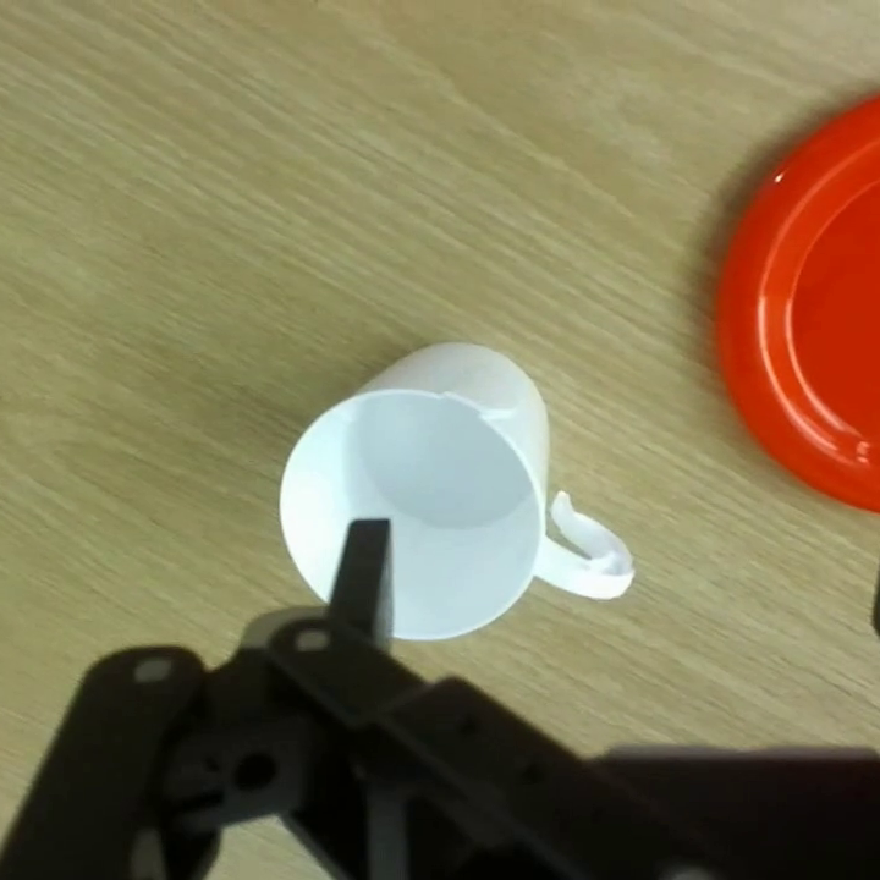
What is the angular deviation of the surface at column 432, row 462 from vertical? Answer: 87°
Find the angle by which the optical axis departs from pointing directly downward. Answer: 21°
